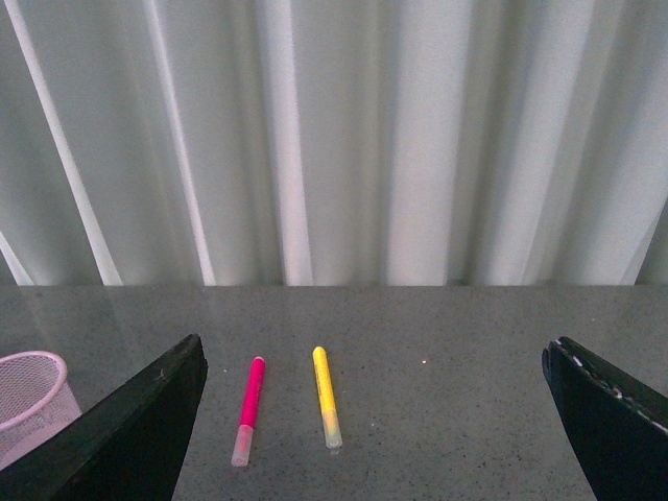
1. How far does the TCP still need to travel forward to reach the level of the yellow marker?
22.0 cm
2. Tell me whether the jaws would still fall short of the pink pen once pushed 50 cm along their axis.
nope
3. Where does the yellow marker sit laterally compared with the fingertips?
1.6 cm left
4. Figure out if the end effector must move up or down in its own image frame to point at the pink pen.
down
